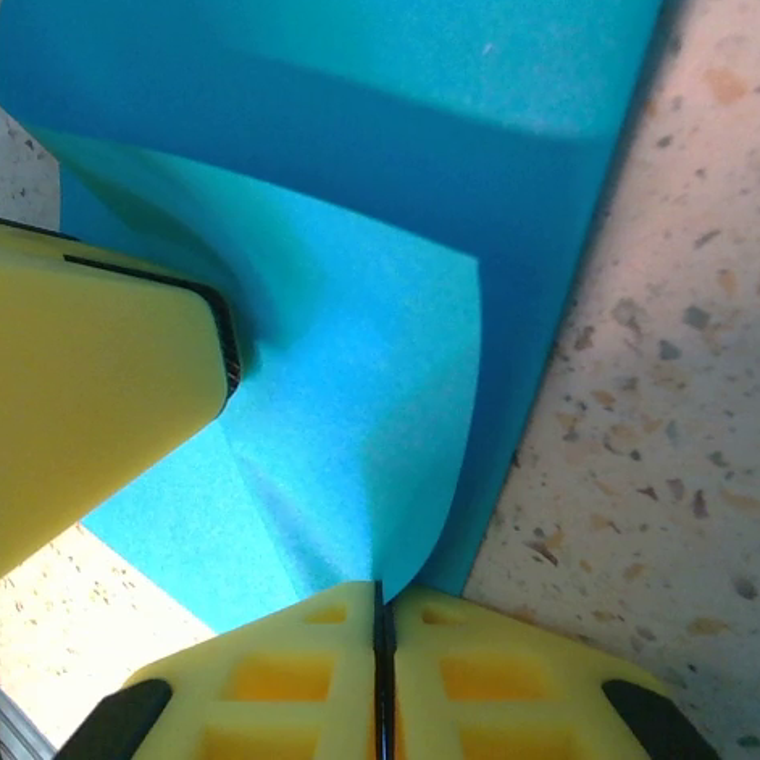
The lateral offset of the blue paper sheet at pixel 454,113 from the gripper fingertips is 0.6 cm to the right.
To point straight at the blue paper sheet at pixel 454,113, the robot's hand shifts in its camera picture up.
